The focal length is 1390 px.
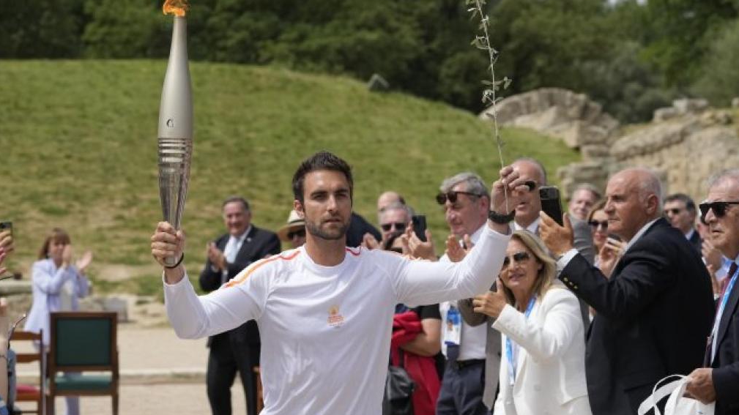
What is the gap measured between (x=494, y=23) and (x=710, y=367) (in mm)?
59883

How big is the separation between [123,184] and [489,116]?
28366mm

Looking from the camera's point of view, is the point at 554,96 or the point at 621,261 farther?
the point at 554,96

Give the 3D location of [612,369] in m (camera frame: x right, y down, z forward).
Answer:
(1.17, 0.78, 6.69)

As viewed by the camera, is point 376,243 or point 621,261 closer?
point 621,261

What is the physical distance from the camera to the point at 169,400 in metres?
16.1

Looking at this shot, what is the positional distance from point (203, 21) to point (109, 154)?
24.9 metres

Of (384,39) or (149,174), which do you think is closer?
(149,174)

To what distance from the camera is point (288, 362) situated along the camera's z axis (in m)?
5.22

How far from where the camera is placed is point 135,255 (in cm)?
2857

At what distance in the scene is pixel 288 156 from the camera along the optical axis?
3608 centimetres

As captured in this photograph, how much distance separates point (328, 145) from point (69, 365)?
23.8 m

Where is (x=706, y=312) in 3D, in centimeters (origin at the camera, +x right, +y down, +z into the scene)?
(163, 51, 672)

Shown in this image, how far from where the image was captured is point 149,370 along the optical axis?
18.0 meters

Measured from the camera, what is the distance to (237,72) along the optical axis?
141ft

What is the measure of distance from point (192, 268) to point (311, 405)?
2339 centimetres

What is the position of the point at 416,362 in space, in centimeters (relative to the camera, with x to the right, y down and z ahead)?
(31, 102, 913)

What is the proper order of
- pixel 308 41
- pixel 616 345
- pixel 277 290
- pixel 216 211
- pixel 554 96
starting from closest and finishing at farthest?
pixel 277 290 < pixel 616 345 < pixel 216 211 < pixel 554 96 < pixel 308 41

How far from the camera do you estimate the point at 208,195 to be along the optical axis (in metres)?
33.2

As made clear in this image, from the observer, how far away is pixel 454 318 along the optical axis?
27.0 ft

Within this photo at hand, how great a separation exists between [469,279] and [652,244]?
5.68 ft

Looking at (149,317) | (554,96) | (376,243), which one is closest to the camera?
(376,243)

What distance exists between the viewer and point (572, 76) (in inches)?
2664
